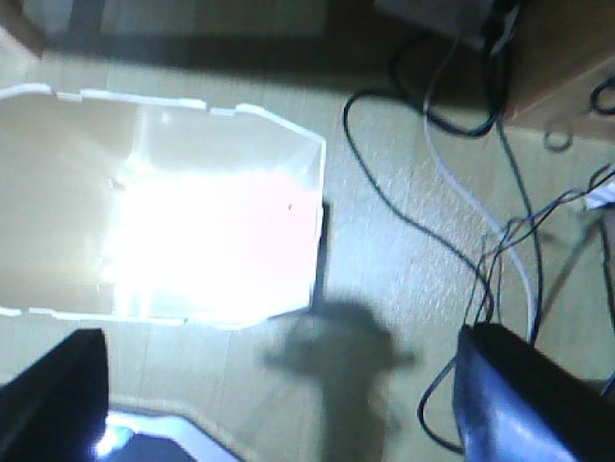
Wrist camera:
1. what is distance of the bin at <35, 184> to the camera
Options: 28.2 in | 79.4 in | 47.3 in | 133.2 in
28.2 in
2. Which is farther away in this picture, the point at <238, 41> or the point at <69, 225>?
Options: the point at <69, 225> | the point at <238, 41>
the point at <238, 41>
3. What is the Euclidean distance between the bin at <35, 184> and the point at <370, 255>?
Options: 52.4 in | 31.8 in | 19.3 in | 11.7 in
19.3 in
4. What is the distance between the camera and the point at <469, 151>?
Options: 61.8 in | 39.6 in
39.6 in
5. Roughly how far is the point at <445, 90> from the point at <496, 312> in the actual scene?
Options: 14.1 in | 3.8 in | 26.9 in | 7.4 in
14.1 in
6. Tell me how far into the scene the point at <496, 312> sits, measured from the camera.
Options: 39.2 in | 67.8 in
39.2 in
7. Distance of the point at <445, 90> from the lens?
Options: 26.2 in | 39.6 in
39.6 in
